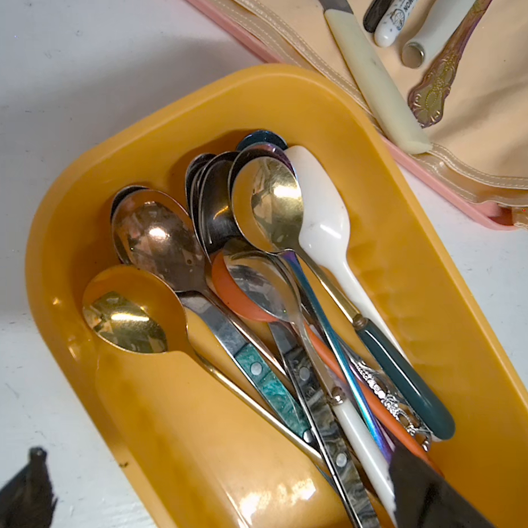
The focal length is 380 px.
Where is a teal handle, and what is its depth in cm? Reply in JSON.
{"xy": [393, 361], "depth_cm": 21.4}
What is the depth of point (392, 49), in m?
0.265
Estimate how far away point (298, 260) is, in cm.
20.8
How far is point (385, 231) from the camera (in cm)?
19.9
